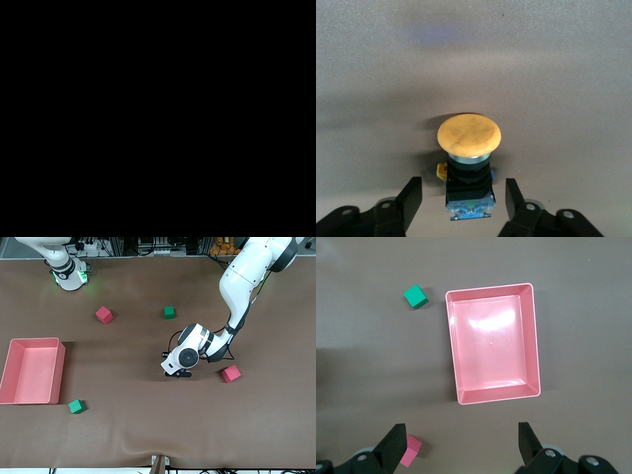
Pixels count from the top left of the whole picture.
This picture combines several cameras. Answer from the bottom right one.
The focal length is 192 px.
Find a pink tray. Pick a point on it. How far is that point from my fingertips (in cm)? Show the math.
Where the fingertips would meet: at (462, 425), depth: about 16.4 cm
Pink tray: at (533, 340), depth: about 55.8 cm
Forward = object depth - fingertip depth = 55.8 - 16.4 = 39.4 cm
Right of the fingertips: about 18.1 cm
Down from the fingertips: about -10.5 cm
Straight-line distance = sqrt(forward^2 + right^2 + down^2) = sqrt(39.4^2 + 18.1^2 + (-10.5)^2) = 44.6 cm
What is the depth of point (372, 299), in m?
0.605
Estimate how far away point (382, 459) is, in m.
0.113
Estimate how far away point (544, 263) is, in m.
0.604
